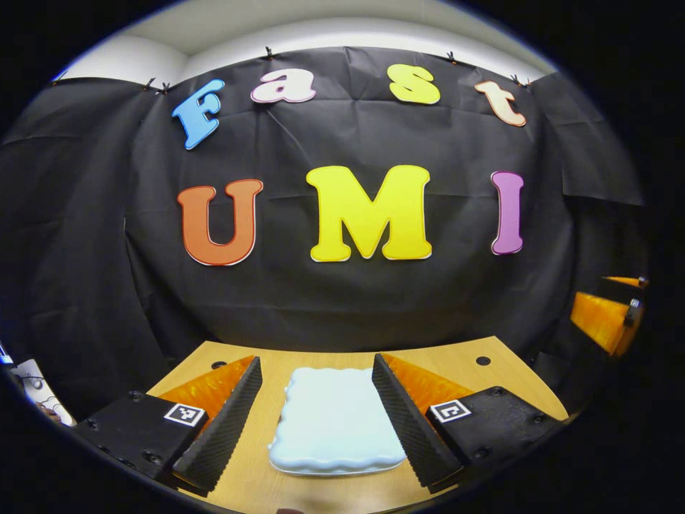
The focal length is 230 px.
### Any wooden table in view?
yes

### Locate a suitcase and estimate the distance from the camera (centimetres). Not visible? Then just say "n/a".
n/a

### Under 110 centimetres from the camera, the spot at [505, 283]?
yes

